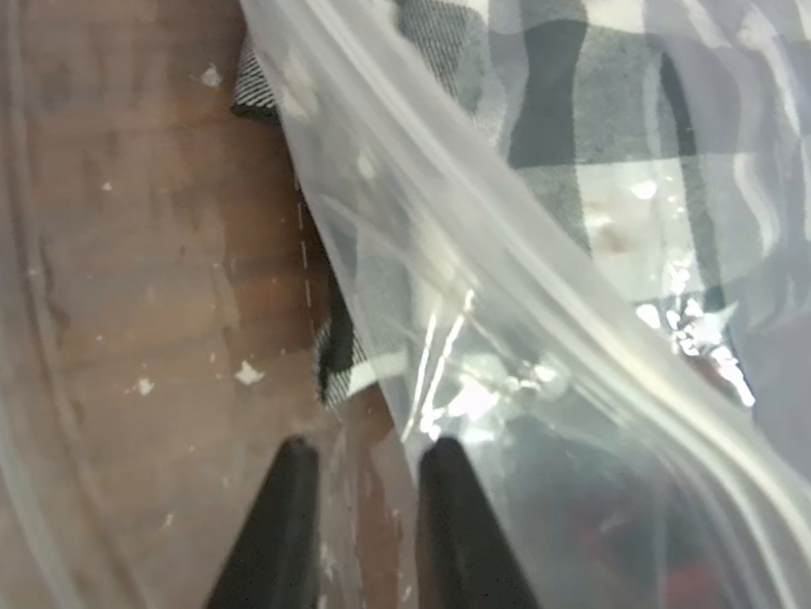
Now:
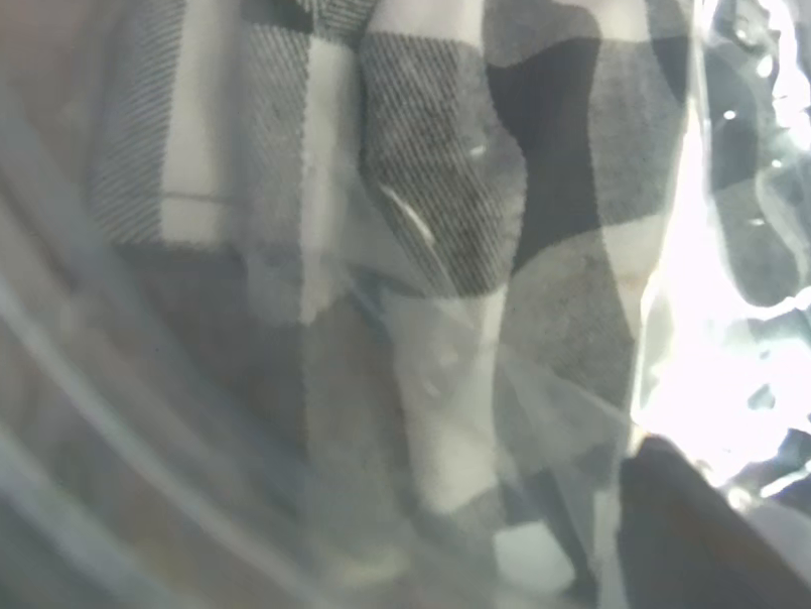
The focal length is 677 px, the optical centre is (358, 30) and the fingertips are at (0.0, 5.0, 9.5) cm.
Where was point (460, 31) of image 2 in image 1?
[470, 1]
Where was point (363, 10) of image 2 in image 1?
out of view
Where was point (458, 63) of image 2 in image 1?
[467, 22]
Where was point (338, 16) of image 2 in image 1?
out of view
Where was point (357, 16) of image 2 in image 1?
out of view
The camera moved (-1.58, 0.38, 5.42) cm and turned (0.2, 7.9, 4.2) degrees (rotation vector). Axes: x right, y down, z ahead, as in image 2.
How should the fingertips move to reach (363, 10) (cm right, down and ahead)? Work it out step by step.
In image 1: out of view, so can't triangulate
Estimated depth ≈ 10.8 cm
Right of the camera = (x - centre x) × depth / focal length = (363 - 358) × 10.8 / 677 = 0.1 cm
Down from the camera = (y - centre y) × depth / focal length = (10 - 30) × 10.8 / 677 = -0.3 cm
From the fingertips = (right, down, depth) - fingertips = (0.1, -0.3, 10.8) - (0.0, 5.0, 9.5) = (0.1, -5.3, 1.3) cm
If I closed now, would that point be between the fingertips? no
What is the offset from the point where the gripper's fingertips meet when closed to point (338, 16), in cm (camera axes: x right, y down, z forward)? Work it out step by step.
In image 1: out of view, so can't triangulate
Estimated depth ≈ 10.7 cm
Right of the camera = (x - centre x) × depth / focal length = (338 - 358) × 10.7 / 677 = -0.3 cm
Down from the camera = (y - centre y) × depth / focal length = (16 - 30) × 10.7 / 677 = -0.2 cm
From the fingertips = (right, down, depth) - fingertips = (-0.3, -0.2, 10.7) - (0.0, 5.0, 9.5) = (-0.3, -5.2, 1.2) cm
If I closed now, would that point be between the fingertips? no
